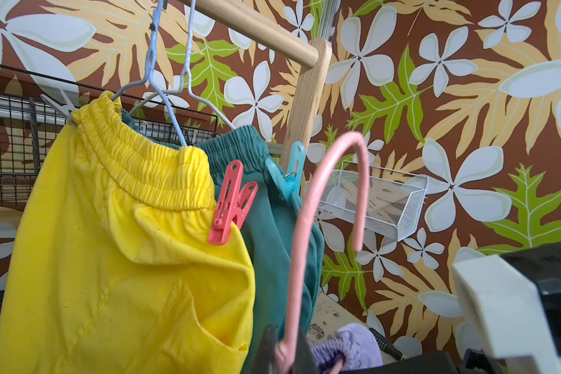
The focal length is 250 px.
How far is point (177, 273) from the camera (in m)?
0.20
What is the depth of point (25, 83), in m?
0.40
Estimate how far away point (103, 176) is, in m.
0.25
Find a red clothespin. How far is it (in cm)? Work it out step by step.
Location: (235, 199)
Endpoints: (217, 200), (249, 208)
Apparent size = √((249 − 217)² + (208 − 200)²) = 33 px
Physical size ≈ 2.2 cm
Depth = focal length × physical size / apparent size = 250 × 2.2 / 33 = 16.7 cm
